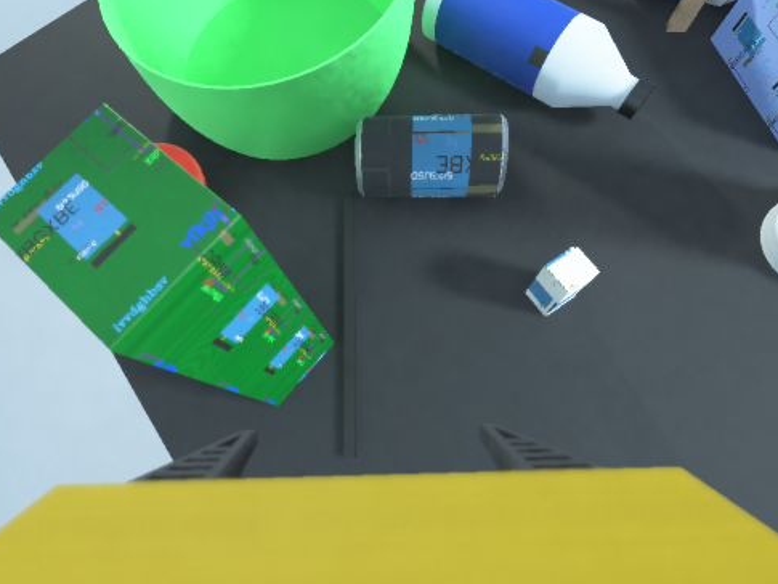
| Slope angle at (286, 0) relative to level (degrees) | 0 |
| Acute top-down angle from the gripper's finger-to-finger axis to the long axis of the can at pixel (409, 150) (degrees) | 4 |
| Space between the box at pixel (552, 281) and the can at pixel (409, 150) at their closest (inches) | 3.1 |
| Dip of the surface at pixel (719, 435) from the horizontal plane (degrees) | 0 |
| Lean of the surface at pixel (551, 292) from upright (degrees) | 0 |
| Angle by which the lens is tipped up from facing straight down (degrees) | 19 |
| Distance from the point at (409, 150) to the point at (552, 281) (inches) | 6.0 |
